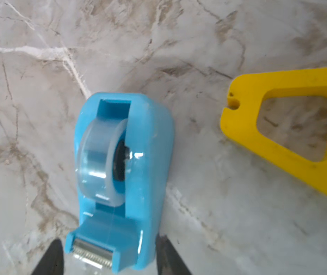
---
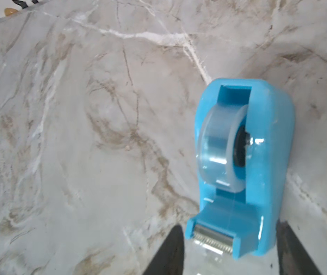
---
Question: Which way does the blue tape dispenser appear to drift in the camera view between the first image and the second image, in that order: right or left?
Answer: right

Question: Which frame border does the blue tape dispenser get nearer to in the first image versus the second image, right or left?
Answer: left

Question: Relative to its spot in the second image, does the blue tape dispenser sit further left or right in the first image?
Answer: left

